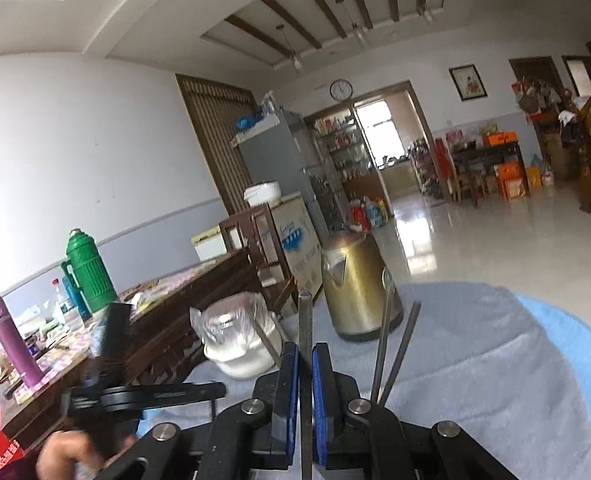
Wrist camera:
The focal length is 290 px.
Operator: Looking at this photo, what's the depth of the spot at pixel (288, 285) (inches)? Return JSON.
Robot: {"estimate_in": 64.8}
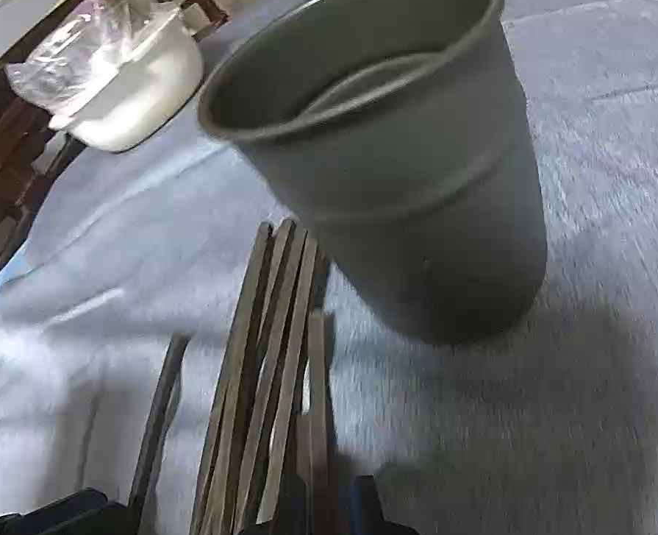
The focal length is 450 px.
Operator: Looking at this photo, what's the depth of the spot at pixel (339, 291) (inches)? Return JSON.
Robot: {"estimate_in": 7.4}
